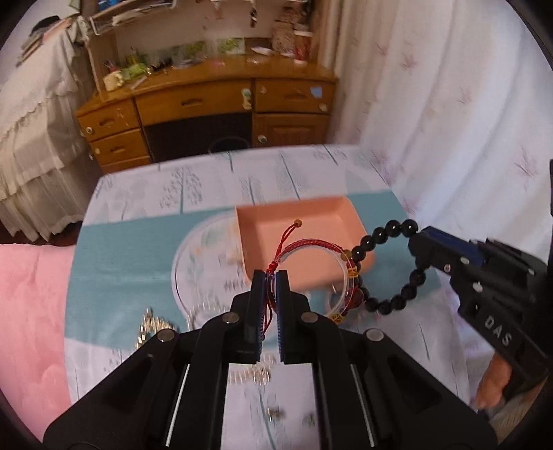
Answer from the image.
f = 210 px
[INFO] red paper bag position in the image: Red paper bag not found
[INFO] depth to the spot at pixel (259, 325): 3.0 inches
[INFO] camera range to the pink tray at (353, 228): 12.8 inches
